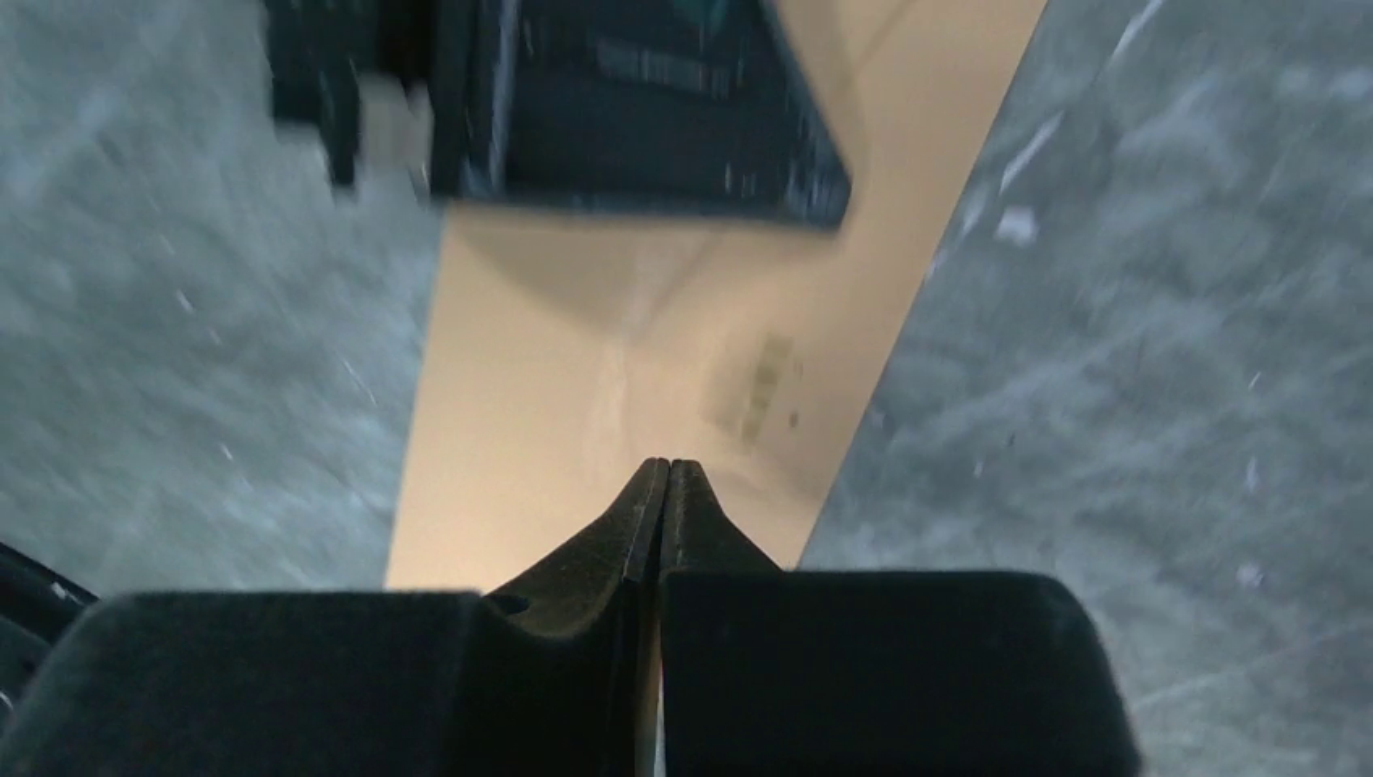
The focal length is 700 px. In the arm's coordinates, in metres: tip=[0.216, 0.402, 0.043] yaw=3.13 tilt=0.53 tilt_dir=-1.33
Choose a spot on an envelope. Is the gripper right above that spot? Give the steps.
Envelope: pixel (641, 339)
Going straight down, the gripper lands at: (694, 417)
Offset right in the picture ≈ -0.013 m
Offset up in the picture ≈ 0.021 m
Picture right, in the arm's axes = (cos(yaw), sin(yaw)) = (cos(3.13), sin(3.13)) = (-1.000, 0.012)
Picture up, in the arm's axes = (-sin(yaw), cos(yaw)) = (-0.012, -1.000)
Move = offset right × picture right + offset up × picture up = -0.013 × (-1.000, 0.012) + 0.021 × (-0.012, -1.000) = (0.013, -0.021) m
Goal = tip + move = (0.216, 0.402) + (0.013, -0.021) = (0.229, 0.381) m
Distance to move = √(0.013² + (-0.021)²) = 0.025 m
Lined up (within 0.02 m)? 0.025 ≥ 0.02, so no
